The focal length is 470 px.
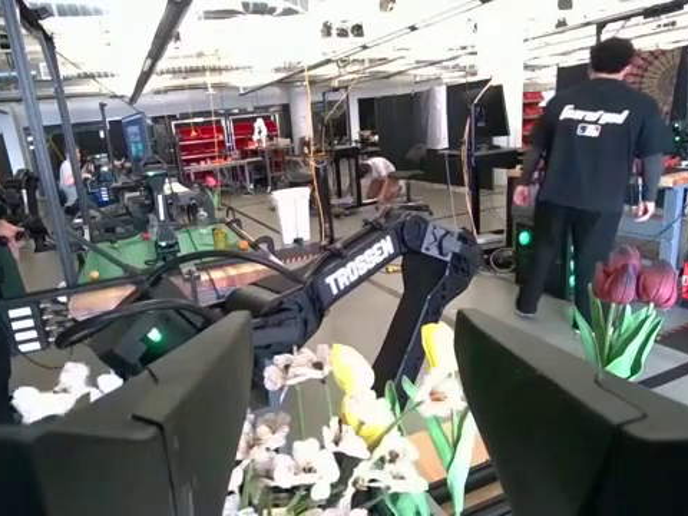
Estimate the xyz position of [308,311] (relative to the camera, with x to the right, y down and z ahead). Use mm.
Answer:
(-33, 49, 430)

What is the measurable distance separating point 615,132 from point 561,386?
2.790m

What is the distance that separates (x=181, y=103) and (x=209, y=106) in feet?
0.853

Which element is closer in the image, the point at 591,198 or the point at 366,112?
the point at 591,198

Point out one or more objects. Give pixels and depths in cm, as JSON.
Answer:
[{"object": "table", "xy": [684, 178], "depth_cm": 279.4}]

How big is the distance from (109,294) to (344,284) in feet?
4.601

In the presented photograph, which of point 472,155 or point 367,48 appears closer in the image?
point 472,155

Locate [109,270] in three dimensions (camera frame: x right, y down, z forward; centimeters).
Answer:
(-91.8, 4.8, 174.8)

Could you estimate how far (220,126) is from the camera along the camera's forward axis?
4.263 meters

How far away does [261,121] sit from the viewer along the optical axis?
14.319 ft

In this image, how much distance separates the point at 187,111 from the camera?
13.727ft

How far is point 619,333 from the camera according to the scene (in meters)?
0.487

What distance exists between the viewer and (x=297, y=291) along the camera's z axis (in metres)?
0.431

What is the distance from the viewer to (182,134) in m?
4.163

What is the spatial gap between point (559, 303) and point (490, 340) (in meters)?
3.381

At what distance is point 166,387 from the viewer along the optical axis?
0.067 m

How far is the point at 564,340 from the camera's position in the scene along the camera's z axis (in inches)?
105.96

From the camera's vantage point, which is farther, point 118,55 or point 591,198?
point 118,55
